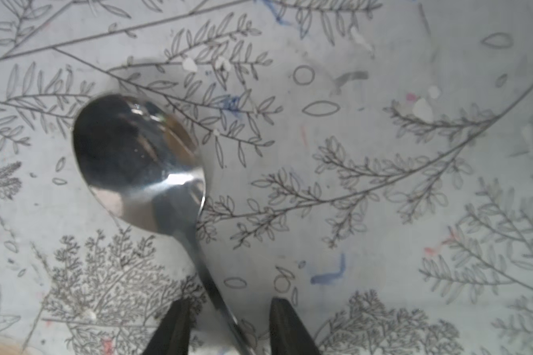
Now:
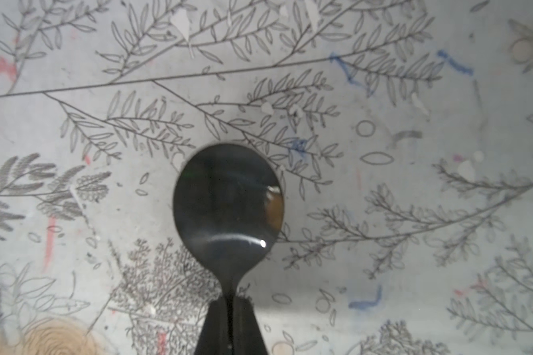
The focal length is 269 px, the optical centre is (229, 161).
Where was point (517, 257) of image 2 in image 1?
[489, 202]
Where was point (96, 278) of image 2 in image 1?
[23, 287]
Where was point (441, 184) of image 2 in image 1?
[396, 129]
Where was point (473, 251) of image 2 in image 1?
[440, 201]
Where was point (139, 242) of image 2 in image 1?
[65, 239]
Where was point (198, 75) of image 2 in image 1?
[104, 35]
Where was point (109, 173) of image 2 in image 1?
[19, 164]
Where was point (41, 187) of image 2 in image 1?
out of view
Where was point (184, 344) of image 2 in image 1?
[134, 349]
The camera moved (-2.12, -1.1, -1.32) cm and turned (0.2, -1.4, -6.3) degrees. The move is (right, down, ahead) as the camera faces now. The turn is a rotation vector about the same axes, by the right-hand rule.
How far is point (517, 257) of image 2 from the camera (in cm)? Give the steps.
Same point in image 1: (489, 202)
Lens distortion: small, but non-square pixels can throw off triangulation
Depth ≈ 10.0 cm
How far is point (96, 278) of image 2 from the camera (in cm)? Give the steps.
Same point in image 1: (23, 287)
Lens distortion: small, but non-square pixels can throw off triangulation
Depth ≈ 11.2 cm
